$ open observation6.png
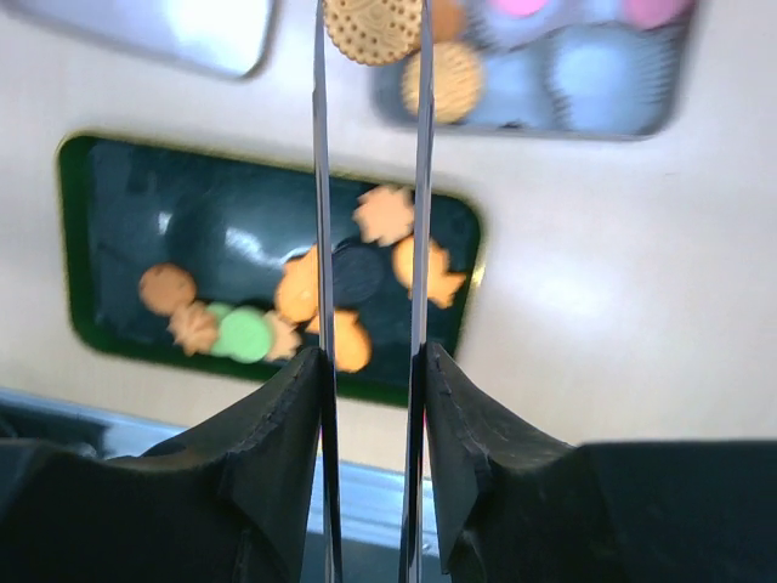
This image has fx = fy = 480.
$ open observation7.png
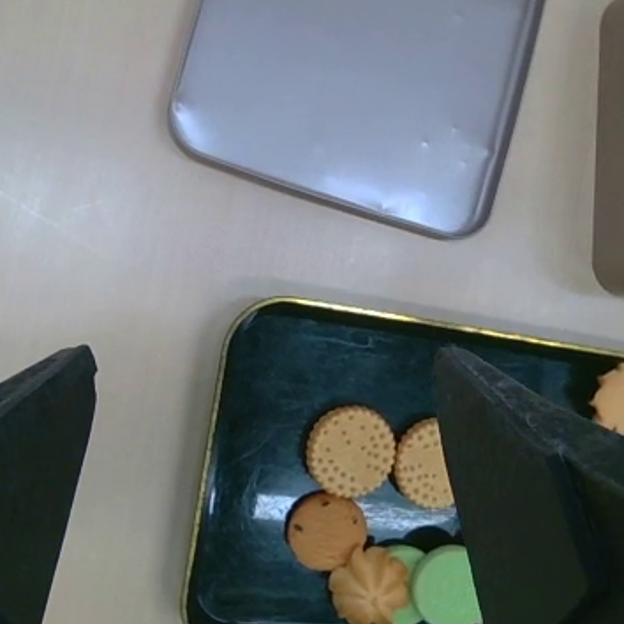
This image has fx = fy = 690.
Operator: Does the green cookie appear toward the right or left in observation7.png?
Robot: right
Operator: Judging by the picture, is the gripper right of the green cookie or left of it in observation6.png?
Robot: right
